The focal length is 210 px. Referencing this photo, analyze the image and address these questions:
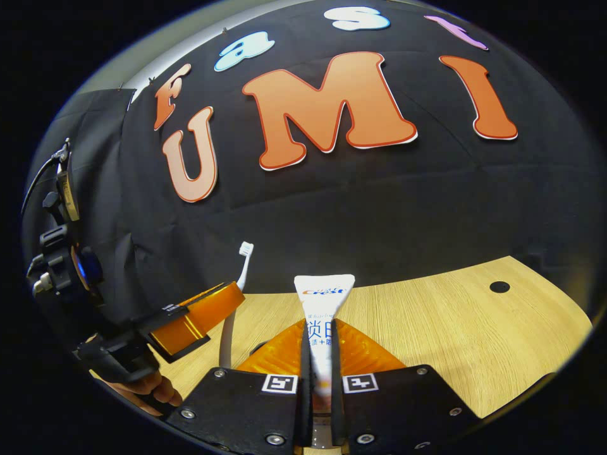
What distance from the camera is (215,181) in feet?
1.757

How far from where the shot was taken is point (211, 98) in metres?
0.462

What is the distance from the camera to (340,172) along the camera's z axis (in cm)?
41.9

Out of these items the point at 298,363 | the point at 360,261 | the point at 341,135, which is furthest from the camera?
the point at 360,261

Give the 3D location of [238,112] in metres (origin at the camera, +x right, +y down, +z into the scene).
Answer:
(-0.182, -0.353, 0.448)

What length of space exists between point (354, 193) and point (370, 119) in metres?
0.191

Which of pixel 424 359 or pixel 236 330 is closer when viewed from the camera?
pixel 424 359

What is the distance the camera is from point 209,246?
2.066 ft

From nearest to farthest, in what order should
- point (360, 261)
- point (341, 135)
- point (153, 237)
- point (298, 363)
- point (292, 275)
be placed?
point (298, 363) < point (341, 135) < point (360, 261) < point (292, 275) < point (153, 237)

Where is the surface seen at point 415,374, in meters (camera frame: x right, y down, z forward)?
(0.045, 0.070, 0.053)

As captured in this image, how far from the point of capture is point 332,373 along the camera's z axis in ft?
0.233

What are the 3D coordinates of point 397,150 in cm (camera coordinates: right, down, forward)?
(19.1, -18.3, 35.9)

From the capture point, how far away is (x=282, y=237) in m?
0.523

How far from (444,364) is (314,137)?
1.775 feet

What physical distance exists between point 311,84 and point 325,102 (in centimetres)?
7.0

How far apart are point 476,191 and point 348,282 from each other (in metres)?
0.405

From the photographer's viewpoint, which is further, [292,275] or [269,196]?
[292,275]

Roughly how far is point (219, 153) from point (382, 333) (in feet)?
2.069

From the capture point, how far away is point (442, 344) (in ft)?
0.698

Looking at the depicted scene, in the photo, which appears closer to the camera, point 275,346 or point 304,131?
point 275,346

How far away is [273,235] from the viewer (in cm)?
53.2

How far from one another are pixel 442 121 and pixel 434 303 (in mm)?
440

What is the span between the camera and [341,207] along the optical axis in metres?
0.446
